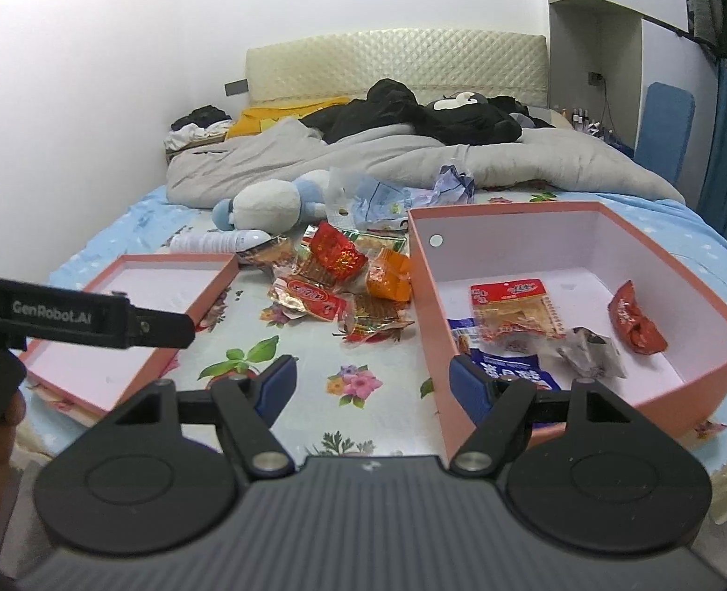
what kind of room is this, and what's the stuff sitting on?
It's a bedroom, and the things are on a white surface with a floral print.

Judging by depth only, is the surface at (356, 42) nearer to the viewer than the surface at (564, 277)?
no

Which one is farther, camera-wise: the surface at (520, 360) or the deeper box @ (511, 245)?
deeper box @ (511, 245)

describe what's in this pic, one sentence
A black gripper faces a pile of shiny snack-like packets between two pink-edged boxes, with a plush toy and rumpled bedding behind.

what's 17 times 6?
102

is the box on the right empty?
No, there are packets inside

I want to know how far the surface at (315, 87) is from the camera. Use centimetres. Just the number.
176.3

